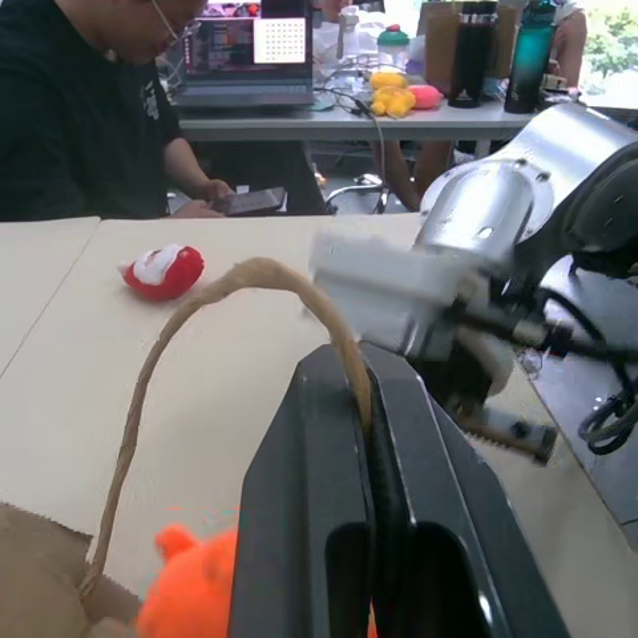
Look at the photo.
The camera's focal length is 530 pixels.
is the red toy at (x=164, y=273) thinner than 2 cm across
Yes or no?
no

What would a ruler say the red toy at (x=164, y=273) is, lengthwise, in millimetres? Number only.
73

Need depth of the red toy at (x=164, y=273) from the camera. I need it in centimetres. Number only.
50.8

